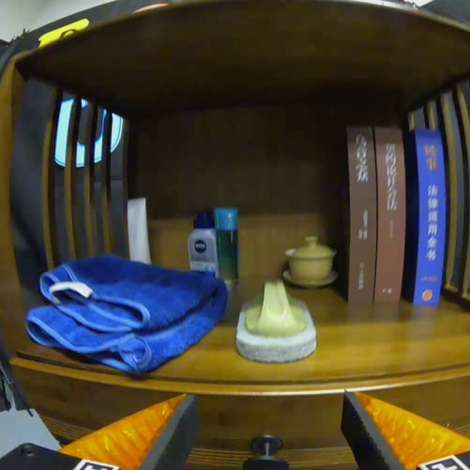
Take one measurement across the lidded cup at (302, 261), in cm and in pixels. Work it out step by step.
Actual span: about 7.2 cm
Edges: (286, 261), (333, 261)
Span in the image = 333 - 286 = 47 px
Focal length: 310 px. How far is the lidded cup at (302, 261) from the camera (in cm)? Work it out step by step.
Depth = focal length * actual span / span in the image = 310 * 7.2 / 47 = 47.5 cm
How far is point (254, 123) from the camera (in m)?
0.49
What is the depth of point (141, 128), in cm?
49.0
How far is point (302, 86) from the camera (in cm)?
38.6
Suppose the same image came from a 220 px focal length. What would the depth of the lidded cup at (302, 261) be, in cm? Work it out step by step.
Depth = focal length * actual span / span in the image = 220 * 7.2 / 47 = 33.7 cm
